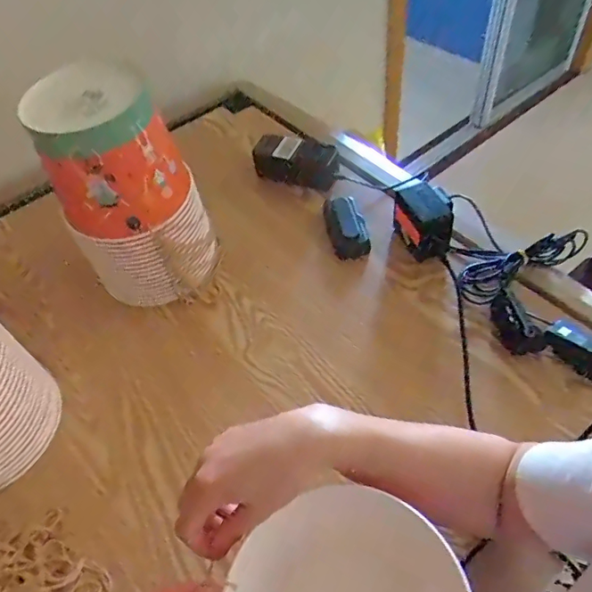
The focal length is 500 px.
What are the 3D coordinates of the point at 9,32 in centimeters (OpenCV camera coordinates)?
(-41.2, -37.8, 71.4)

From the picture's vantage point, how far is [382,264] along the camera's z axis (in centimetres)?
66.0

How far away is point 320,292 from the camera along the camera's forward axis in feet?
2.125

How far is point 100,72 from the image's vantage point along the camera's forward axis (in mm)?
518

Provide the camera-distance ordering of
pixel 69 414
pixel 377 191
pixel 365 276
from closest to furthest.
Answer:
1. pixel 69 414
2. pixel 365 276
3. pixel 377 191

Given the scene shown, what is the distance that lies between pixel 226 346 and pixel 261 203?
0.277 m

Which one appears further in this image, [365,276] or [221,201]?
[221,201]

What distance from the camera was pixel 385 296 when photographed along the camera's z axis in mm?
638

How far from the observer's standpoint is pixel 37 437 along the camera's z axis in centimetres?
51.4

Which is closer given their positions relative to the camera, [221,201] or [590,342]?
[590,342]

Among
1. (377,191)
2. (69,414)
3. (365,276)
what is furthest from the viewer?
(377,191)

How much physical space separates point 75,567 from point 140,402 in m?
0.174

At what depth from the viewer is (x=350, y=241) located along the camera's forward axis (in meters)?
0.678

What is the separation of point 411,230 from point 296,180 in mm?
219

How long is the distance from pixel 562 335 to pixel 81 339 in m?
0.574

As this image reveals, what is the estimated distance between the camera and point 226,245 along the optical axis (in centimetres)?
72.0

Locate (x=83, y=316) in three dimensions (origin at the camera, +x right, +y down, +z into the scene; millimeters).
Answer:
(-283, 27, 661)

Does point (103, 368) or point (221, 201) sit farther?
point (221, 201)

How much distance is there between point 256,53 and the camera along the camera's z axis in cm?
114.7

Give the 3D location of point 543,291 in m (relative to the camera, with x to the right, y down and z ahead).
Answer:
(0.300, -0.005, 0.603)

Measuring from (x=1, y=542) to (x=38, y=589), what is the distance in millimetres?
65

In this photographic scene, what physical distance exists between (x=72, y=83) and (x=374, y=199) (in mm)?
413

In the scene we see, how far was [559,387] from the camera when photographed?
1.738 ft
